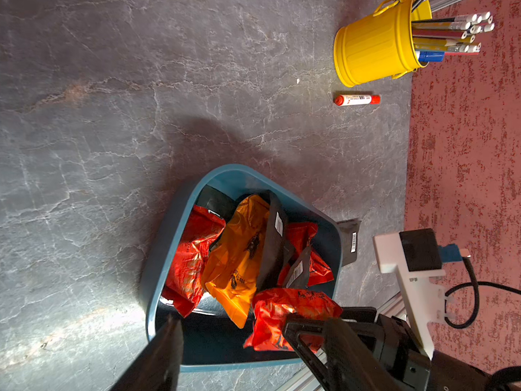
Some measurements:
Query: Is the red foil pouch at (204, 227) sitting left or right of the fingertips?
Result: left
Query: Distance from the jaw tips to the red foil pouch at (204, 227) along the approach axis? In m, please. Leave out the unit.
Result: 0.121
